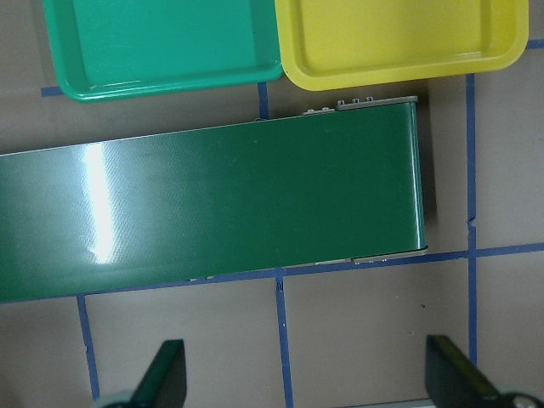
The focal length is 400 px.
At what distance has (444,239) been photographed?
0.477m

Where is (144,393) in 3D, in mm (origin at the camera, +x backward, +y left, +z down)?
(-111, 36, 53)

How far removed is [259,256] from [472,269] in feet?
0.889

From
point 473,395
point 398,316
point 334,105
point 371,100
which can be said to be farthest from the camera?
point 398,316

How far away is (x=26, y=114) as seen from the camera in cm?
44.9

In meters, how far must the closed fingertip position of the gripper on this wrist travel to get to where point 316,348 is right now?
0.363

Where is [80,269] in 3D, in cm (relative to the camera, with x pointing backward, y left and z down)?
(-40.5, 19.8, 6.7)

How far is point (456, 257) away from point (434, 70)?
0.223m

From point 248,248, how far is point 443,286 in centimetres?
25.5

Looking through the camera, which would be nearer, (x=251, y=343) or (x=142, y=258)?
(x=142, y=258)

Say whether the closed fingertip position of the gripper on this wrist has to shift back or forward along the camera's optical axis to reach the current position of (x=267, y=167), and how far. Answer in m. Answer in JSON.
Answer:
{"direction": "forward", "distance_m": 0.232}

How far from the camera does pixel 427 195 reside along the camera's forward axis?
18.45 inches

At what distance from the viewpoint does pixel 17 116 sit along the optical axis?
449mm

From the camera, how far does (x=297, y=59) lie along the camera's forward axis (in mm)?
421

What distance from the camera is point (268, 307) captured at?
48.8 centimetres

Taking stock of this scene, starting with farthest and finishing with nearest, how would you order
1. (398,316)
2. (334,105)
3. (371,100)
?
(398,316)
(334,105)
(371,100)

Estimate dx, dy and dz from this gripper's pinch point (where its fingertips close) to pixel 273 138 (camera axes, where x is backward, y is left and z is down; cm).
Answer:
(-22.7, 1.2, -12.2)

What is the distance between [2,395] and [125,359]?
0.558 ft

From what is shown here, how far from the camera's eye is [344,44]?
0.439 m

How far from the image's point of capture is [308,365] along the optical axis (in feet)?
1.646

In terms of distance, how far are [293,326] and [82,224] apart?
0.272 m

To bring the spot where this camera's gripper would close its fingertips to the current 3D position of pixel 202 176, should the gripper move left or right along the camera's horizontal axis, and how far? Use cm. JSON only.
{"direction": "left", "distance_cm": 8.2}

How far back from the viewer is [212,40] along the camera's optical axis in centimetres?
43.6

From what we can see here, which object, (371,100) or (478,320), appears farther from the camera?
(478,320)

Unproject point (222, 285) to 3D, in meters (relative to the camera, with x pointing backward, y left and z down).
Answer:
(-0.483, 0.063, 0.099)

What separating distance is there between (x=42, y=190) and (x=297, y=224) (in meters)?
0.257
